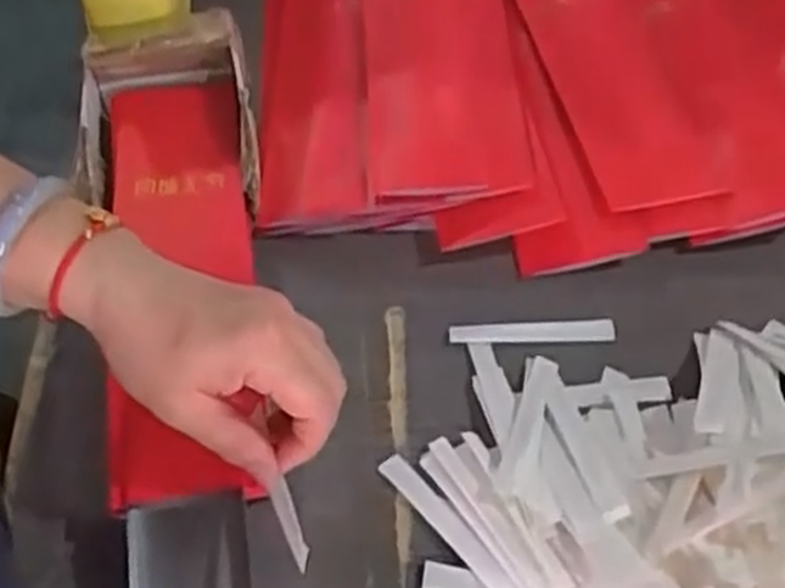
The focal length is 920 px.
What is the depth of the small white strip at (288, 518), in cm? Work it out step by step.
Endpoints: (274, 479), (305, 571)
True size ≈ 4.1 cm
Apparent size = sqrt((305 - 274)^2 + (571 - 479)^2) = 97 px
Depth = focal length * true size / apparent size = 920 * 4.1 / 97 = 38.9 cm
